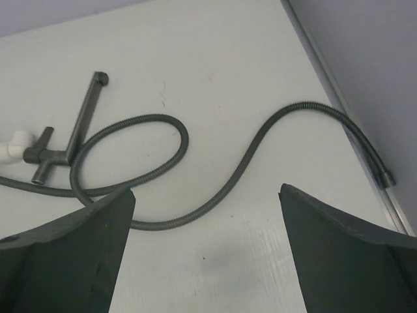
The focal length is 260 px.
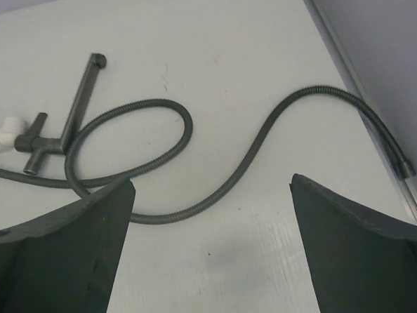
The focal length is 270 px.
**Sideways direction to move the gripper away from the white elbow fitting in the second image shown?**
Right

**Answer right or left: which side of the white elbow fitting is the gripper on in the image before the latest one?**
Right

